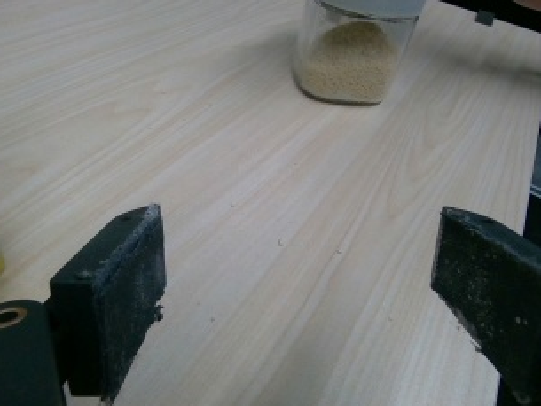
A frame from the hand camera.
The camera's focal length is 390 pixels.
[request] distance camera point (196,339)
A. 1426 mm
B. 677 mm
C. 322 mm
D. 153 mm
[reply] D
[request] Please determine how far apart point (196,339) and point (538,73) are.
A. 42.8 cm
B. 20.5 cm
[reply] A
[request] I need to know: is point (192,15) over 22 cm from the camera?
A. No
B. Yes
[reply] B
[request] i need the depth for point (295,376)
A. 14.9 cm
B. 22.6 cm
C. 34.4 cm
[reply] A
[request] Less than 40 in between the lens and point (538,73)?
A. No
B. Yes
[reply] B
